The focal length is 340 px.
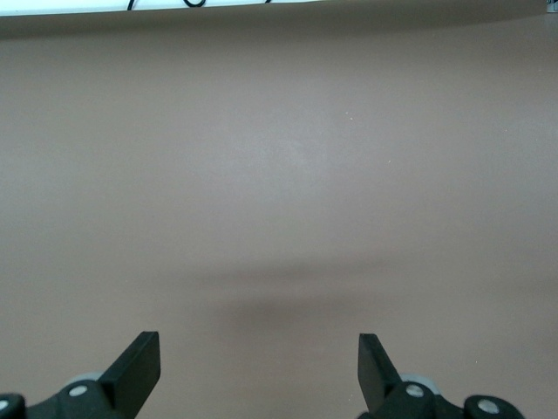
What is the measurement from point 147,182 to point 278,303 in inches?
11.94

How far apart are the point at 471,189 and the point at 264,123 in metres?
0.364

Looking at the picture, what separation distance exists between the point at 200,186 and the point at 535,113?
1.878 ft

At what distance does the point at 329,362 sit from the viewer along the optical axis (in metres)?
0.585

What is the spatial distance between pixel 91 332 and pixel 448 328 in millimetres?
617

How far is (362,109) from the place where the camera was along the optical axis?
1.845 ft

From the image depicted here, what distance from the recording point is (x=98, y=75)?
56.9 centimetres

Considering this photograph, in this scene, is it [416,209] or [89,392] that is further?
[416,209]

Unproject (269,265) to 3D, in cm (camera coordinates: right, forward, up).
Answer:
(-2.0, 57.6, -8.8)

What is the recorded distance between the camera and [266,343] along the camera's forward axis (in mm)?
584

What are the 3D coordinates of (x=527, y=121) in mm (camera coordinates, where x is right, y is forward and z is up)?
(410, 559, 153)

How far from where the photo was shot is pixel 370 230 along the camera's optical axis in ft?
1.872

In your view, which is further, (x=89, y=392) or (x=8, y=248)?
(x=8, y=248)

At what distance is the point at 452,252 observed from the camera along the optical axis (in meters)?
0.570

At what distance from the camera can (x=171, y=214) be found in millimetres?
573

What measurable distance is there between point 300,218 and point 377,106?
0.228 m

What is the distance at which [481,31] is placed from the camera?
560 millimetres

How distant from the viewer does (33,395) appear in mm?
614

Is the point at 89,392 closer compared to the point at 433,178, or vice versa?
the point at 89,392

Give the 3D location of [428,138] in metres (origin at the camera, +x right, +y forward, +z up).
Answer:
(0.246, 0.562, 0.126)

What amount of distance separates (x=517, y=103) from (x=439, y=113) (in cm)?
13.0
